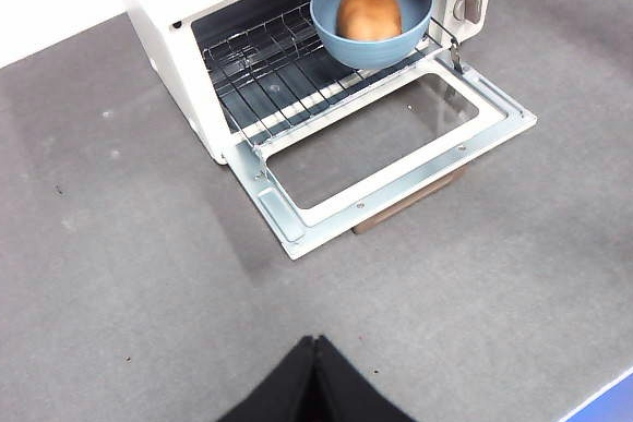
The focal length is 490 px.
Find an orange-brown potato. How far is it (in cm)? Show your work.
Location: (369, 12)
Edges: (338, 15), (399, 15)
Apparent size = 399 - 338 = 61 px
Actual size ≈ 6.2 cm
Distance = focal length · actual size / apparent size = 490 · 6.2 / 61 = 49.8 cm
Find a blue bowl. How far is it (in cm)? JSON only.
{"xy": [357, 55], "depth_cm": 48.7}
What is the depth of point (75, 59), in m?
0.71
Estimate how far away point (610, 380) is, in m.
0.41
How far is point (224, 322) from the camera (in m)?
0.48
